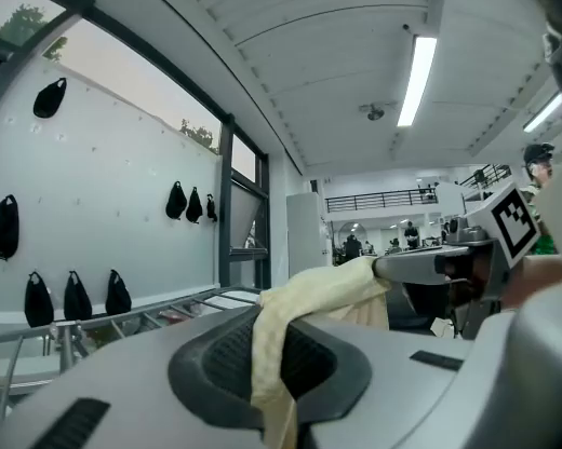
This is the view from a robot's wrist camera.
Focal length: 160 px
Q: How long would a straight line from the spot at 226,205 to the spot at 159,272 be?
A) 77.4 cm
B) 287.2 cm
C) 149.1 cm
A: A) 77.4 cm
Q: Pick the farther one: the spot at 177,239 or the spot at 303,260.
A) the spot at 177,239
B) the spot at 303,260
A: B) the spot at 303,260
Q: does the spot at 204,285 sit closer to the lens than the spot at 226,205 does
A) Yes
B) No
A: A) Yes
Q: So how far away from us is the spot at 209,103 in this picture?
A) 579.3 cm
B) 273.8 cm
C) 1225.5 cm
D) 129.4 cm
A: D) 129.4 cm
Q: I need the actual distance from the spot at 152,121 to the spot at 303,260, not the on-screen one.
A) 290.3 cm
B) 200.2 cm
A: B) 200.2 cm
Q: What's the camera depth reading for the spot at 152,121?
A) 38.7 cm
B) 79.4 cm
C) 162.8 cm
D) 18.9 cm
A: B) 79.4 cm
Q: Tell me the distance from the viewpoint to the spot at 159,272.
A) 83.0 cm
B) 27.2 cm
C) 39.4 cm
D) 57.2 cm
A: A) 83.0 cm
